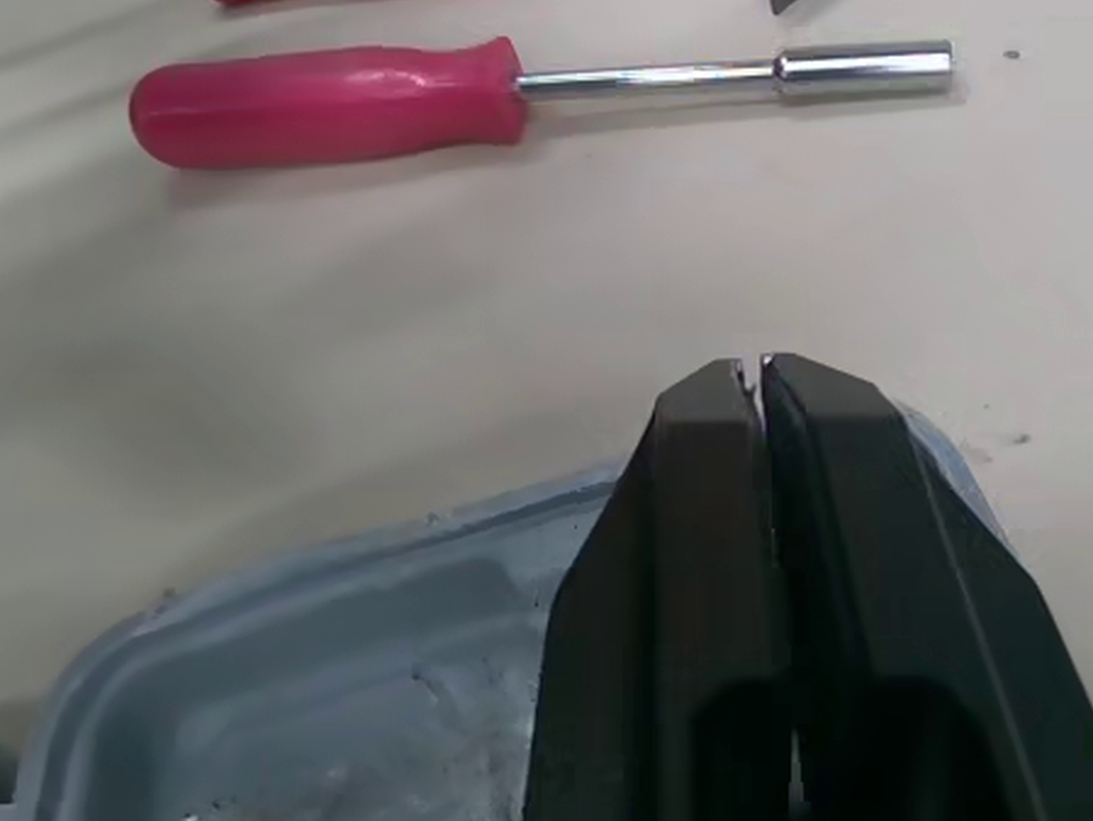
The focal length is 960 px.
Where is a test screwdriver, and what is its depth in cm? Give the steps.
Position in the image: (349, 101)
Edges: (133, 124), (950, 50)
Span in the image = sqrt((950 - 133)^2 + (124 - 50)^2) = 820 px
Physical span: about 18.5 cm
Distance from the camera = focal length * physical span / span in the image = 960 * 18.5 / 820 = 21.7 cm
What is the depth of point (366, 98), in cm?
21.1
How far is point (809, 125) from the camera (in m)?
0.207
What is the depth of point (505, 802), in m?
0.123
